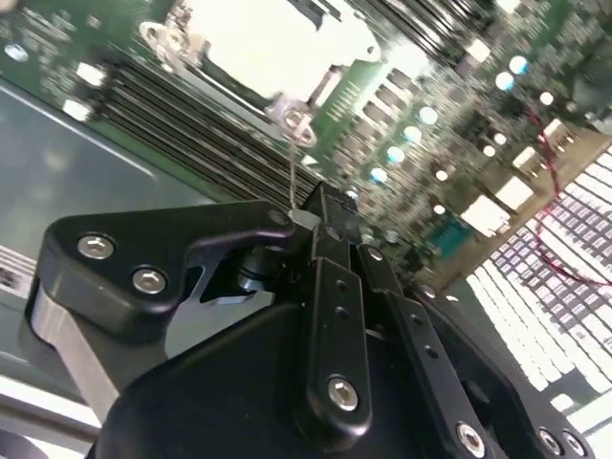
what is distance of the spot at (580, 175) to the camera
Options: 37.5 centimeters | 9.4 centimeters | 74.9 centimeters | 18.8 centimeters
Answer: 18.8 centimeters
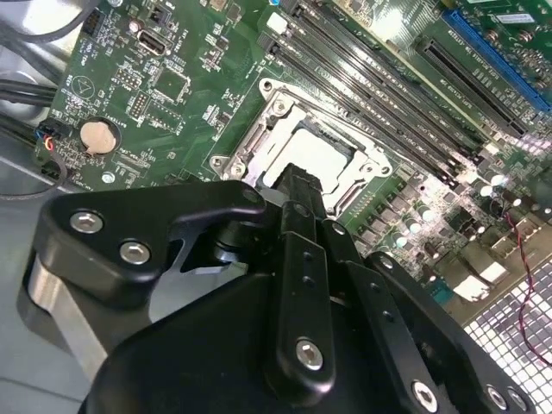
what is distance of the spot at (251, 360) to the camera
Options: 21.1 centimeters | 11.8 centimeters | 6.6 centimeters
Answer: 6.6 centimeters
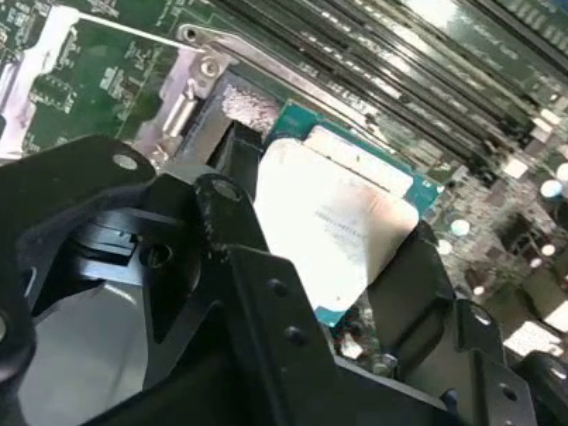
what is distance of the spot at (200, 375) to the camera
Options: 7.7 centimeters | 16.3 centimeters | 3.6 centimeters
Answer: 7.7 centimeters
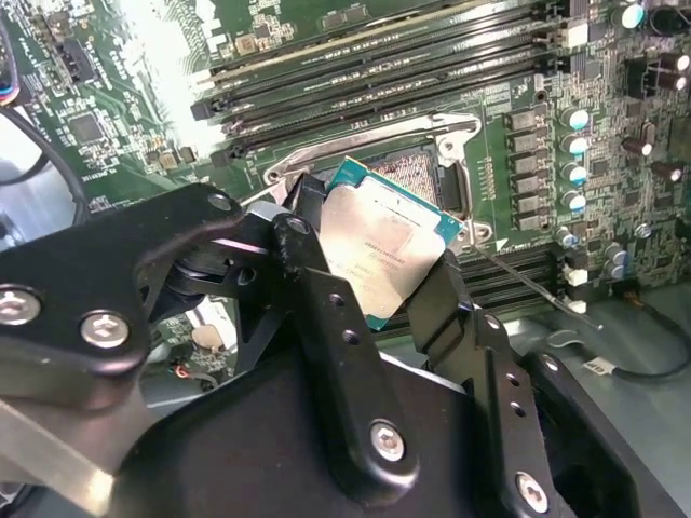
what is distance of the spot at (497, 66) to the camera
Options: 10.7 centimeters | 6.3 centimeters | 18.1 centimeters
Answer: 18.1 centimeters
